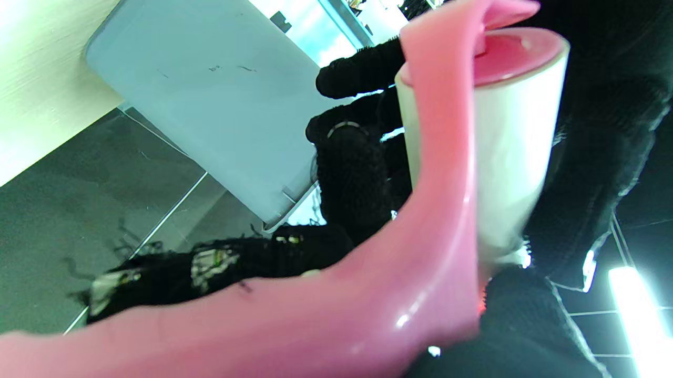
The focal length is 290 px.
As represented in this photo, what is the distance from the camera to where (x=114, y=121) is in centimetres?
46.4

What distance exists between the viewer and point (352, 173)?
0.091 meters

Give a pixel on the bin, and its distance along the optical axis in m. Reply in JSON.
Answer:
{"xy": [211, 105], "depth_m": 0.285}

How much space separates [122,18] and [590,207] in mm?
356

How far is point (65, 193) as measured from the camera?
0.392 m

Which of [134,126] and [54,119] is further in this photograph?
[134,126]

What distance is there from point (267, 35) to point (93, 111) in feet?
0.816

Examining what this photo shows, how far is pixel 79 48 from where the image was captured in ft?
0.837

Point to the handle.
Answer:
(399,294)

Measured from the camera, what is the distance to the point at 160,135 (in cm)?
49.8

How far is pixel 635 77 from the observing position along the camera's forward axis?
9.6 cm

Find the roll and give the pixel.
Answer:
[515, 157]

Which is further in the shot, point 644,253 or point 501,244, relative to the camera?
point 644,253

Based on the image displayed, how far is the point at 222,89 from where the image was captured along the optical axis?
0.926 ft

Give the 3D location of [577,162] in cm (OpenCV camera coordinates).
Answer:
(8.3, -1.0, 9.4)

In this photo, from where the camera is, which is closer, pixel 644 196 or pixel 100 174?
pixel 100 174

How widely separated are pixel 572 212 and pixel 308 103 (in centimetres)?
25.2

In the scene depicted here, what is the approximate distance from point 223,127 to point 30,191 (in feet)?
0.998

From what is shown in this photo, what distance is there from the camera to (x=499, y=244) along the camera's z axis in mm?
103

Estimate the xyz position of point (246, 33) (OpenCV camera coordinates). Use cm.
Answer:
(-7.8, -15.3, 27.4)
